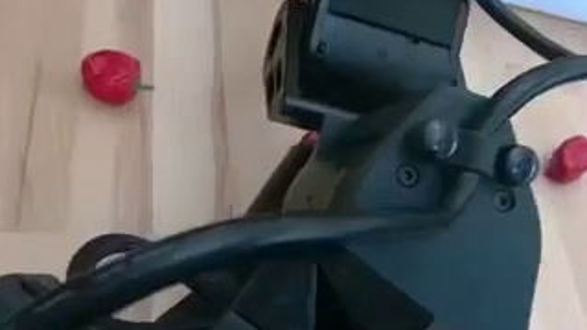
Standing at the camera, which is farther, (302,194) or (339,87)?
(339,87)

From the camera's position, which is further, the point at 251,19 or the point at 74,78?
the point at 251,19

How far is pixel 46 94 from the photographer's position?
13.94 inches

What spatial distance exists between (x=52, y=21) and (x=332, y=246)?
1.117 ft

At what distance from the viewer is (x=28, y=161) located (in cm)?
33.1

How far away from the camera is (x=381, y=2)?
0.714 feet

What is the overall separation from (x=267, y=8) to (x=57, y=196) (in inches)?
8.21

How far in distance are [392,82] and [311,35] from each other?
0.03m

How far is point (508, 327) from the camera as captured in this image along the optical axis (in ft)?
0.52

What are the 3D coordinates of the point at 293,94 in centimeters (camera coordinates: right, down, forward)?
(0.0, -2.5, 21.1)

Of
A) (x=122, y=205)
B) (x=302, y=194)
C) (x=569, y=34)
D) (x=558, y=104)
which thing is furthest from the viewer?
(x=569, y=34)

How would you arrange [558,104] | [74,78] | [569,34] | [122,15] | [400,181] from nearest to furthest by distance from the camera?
[400,181], [74,78], [122,15], [558,104], [569,34]

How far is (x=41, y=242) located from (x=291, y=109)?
180mm

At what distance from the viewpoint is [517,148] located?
0.16 meters

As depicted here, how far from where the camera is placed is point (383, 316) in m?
0.07

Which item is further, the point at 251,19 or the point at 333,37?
the point at 251,19

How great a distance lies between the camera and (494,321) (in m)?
0.16

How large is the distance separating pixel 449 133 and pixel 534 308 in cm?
27.6

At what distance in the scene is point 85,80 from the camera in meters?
0.35

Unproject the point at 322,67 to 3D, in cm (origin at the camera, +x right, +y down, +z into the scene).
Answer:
(1.0, -3.5, 21.2)

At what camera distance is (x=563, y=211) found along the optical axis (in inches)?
17.15

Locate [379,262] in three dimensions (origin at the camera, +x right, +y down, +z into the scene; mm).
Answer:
(21, 24, 150)

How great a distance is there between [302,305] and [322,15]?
0.15 meters
